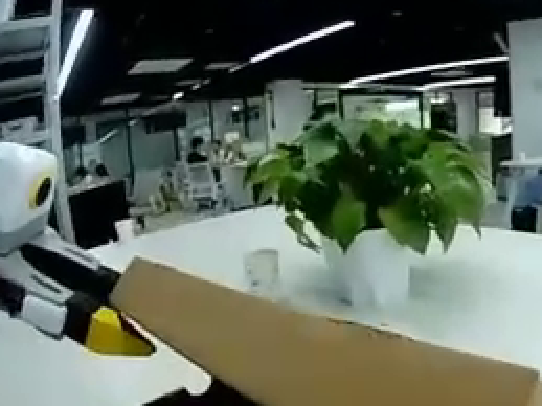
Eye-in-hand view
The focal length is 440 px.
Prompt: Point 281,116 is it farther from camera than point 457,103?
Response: yes

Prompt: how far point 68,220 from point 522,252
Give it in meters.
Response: 1.99 metres

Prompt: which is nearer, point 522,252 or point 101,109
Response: point 522,252

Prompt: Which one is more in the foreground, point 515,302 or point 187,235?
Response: point 515,302

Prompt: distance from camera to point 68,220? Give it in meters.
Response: 2.06 metres

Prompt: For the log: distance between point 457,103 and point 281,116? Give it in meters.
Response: 2.47 metres

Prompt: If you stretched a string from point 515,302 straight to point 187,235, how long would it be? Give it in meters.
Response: 1.17 metres

